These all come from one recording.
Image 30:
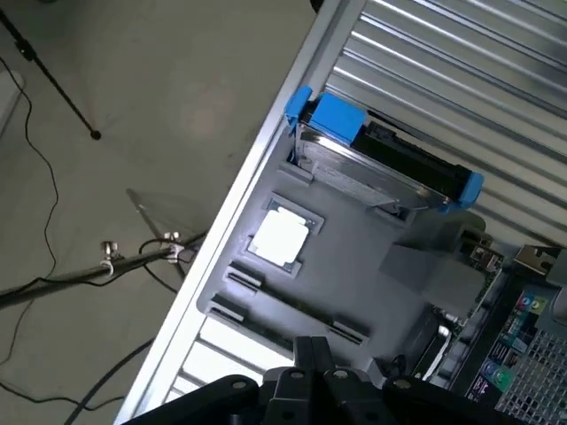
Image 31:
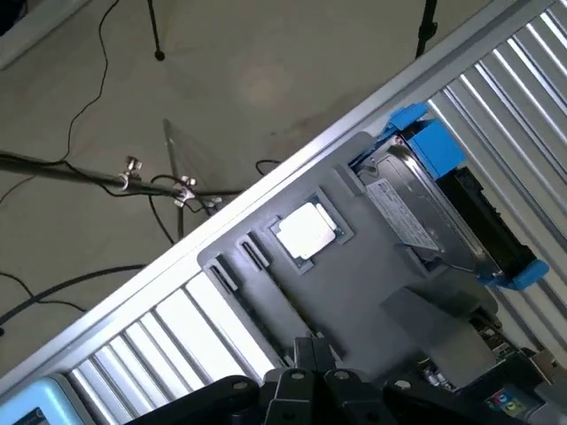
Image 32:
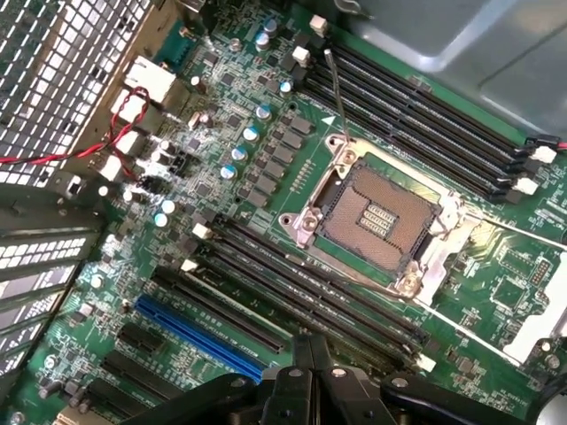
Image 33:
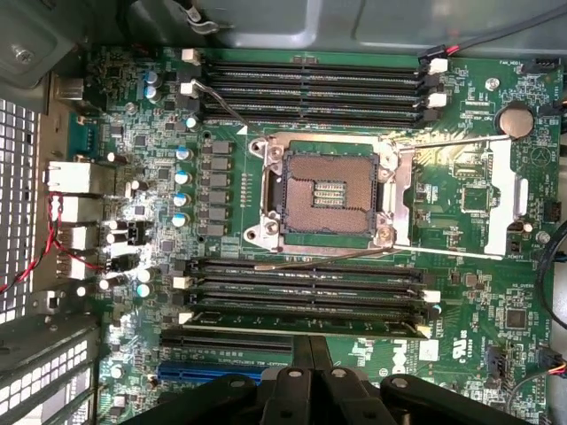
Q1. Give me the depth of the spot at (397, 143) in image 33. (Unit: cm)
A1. 21.8 cm

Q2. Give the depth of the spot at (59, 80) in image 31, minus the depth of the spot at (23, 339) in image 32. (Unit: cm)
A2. 103.2 cm

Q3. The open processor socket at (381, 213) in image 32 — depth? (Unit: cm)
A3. 21.2 cm

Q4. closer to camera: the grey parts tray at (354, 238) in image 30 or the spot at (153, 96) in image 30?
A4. the grey parts tray at (354, 238) in image 30

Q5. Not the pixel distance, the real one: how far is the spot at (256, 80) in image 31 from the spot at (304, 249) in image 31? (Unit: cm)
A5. 102.9 cm

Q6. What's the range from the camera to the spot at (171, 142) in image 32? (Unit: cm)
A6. 21.7 cm

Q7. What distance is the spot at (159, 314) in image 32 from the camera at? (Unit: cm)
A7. 20.7 cm

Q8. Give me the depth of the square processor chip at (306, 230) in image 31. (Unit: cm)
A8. 32.1 cm

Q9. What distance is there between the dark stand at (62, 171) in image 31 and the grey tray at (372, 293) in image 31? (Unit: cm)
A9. 34.0 cm

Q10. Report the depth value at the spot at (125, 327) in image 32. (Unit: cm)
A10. 20.9 cm

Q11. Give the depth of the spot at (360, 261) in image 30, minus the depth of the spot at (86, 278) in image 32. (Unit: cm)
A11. 11.8 cm

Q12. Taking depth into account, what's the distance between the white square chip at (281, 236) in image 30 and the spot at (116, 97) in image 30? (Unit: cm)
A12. 117.2 cm

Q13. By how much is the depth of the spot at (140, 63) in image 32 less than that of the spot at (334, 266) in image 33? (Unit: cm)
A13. 3.4 cm

